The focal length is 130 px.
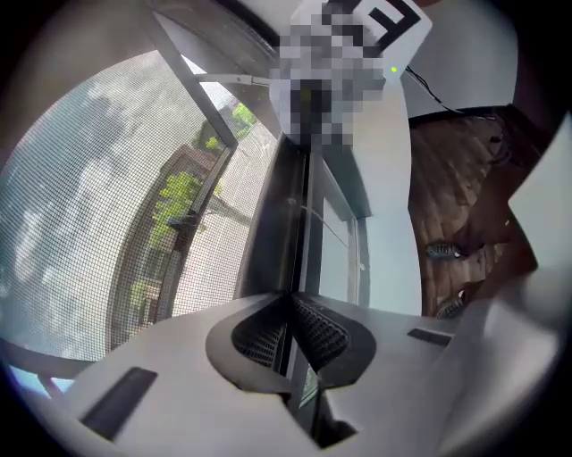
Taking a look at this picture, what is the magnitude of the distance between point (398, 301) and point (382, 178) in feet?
2.23

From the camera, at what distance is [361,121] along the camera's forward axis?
367 millimetres

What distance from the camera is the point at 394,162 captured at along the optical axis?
18.45 inches

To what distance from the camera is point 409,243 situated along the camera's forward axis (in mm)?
641

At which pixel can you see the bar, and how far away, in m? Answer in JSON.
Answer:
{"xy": [281, 224], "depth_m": 0.131}

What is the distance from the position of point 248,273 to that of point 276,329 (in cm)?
4.8

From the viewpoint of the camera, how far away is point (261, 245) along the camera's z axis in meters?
0.12

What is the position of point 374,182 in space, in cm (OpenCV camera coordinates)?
(45.8, -22.7, 59.5)

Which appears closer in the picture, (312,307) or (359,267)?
(312,307)

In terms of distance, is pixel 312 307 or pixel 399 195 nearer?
pixel 312 307

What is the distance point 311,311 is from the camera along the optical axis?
0.246ft

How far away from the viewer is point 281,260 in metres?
0.12

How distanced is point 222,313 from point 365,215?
976 millimetres

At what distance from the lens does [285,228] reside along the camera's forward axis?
5.15 inches

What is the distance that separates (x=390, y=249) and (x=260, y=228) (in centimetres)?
90.4

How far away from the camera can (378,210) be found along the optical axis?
0.77 metres

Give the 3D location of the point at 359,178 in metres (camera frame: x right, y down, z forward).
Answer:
(0.368, -0.237, 0.594)

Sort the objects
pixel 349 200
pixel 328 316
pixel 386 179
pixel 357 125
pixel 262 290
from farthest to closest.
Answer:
pixel 349 200 > pixel 386 179 > pixel 357 125 > pixel 262 290 > pixel 328 316
